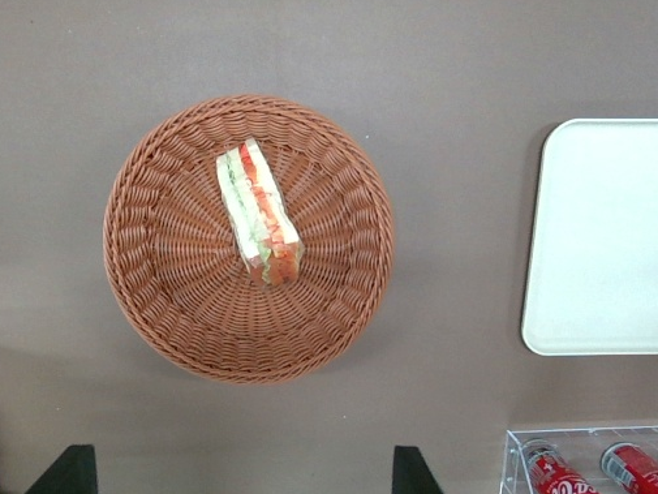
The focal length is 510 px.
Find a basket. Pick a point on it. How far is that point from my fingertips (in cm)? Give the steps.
Where the fingertips would meet: at (248, 454), depth ≈ 16.3 cm
Basket: at (185, 291), depth ≈ 56.6 cm
Ahead = object depth - fingertip depth = 56.6 - 16.3 = 40.3 cm
Right of the fingertips ≈ -10.0 cm
Down from the fingertips ≈ -5.3 cm
Straight-line distance = √(ahead² + right² + down²) = √(40.3² + (-10.0)² + (-5.3)²) = 41.9 cm
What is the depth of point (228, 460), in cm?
63.6
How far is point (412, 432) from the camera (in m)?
0.629
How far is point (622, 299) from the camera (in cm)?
58.6
